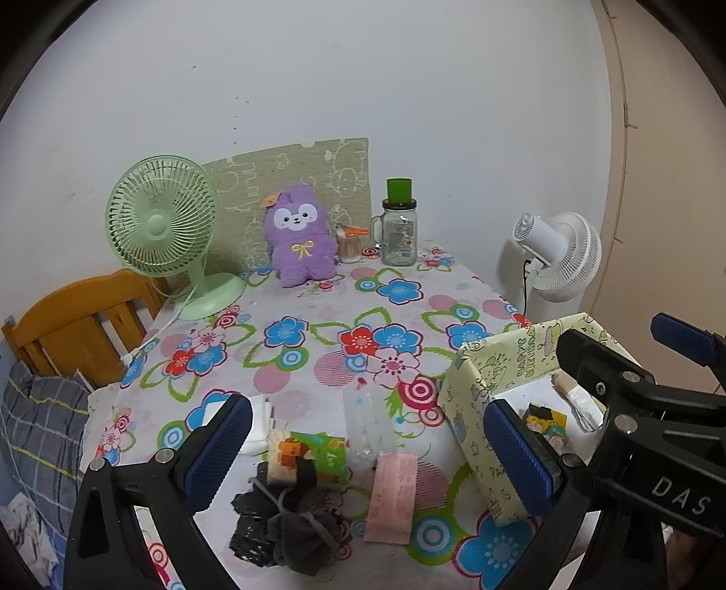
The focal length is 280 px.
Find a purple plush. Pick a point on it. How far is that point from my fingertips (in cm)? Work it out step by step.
Where the fingertips would meet: pixel (365, 390), depth ~ 13.1 cm
Purple plush: pixel (296, 232), depth ~ 53.2 cm
Ahead = object depth - fingertip depth = 53.2 - 13.1 = 40.1 cm
Right of the fingertips ~ -14.0 cm
Down from the fingertips ~ -20.5 cm
Distance = sqrt(ahead**2 + right**2 + down**2) = sqrt(40.1**2 + (-14.0)**2 + (-20.5)**2) = 47.2 cm
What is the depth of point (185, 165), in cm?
32.3
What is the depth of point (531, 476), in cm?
6.5
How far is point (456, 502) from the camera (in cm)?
20.9
